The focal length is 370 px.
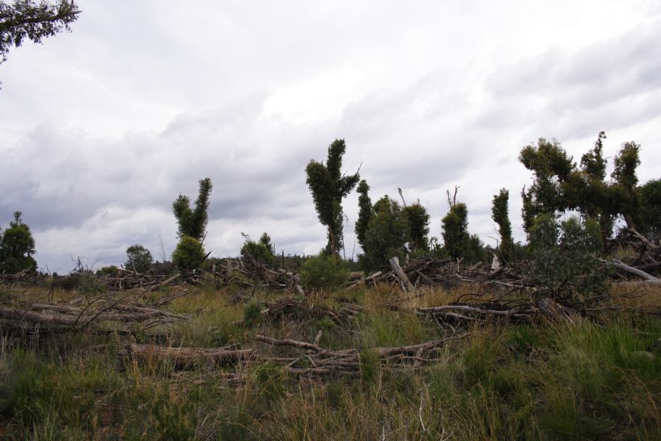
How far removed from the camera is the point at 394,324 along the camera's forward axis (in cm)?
616

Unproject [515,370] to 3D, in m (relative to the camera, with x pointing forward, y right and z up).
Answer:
(3.79, 1.89, -1.53)

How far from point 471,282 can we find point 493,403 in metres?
7.93

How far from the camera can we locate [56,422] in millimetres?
3047

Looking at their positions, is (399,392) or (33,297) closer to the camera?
(399,392)

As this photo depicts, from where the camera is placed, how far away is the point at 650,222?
2480 cm

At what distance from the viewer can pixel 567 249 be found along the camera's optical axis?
237 inches

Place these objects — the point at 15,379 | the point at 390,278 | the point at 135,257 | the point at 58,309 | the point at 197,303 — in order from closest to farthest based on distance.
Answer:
the point at 15,379 → the point at 58,309 → the point at 197,303 → the point at 390,278 → the point at 135,257

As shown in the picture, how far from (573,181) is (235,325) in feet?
106

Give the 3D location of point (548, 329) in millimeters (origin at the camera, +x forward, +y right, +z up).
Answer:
(4750, 2787, -1396)

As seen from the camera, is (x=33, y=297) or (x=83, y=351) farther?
(x=33, y=297)

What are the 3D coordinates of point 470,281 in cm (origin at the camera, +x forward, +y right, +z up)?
(1077, 406, -178)

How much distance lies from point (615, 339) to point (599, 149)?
37.4 meters

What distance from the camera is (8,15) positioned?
1260 cm

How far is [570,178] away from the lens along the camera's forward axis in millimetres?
30656

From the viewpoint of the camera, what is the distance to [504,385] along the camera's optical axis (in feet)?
11.9

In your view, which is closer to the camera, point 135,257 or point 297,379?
point 297,379

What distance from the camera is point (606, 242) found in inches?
661

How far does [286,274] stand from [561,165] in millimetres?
28936

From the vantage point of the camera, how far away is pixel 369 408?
10.1 ft

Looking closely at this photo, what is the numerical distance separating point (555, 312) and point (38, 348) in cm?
708

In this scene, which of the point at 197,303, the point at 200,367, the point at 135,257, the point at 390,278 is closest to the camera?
the point at 200,367

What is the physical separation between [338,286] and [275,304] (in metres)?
4.63
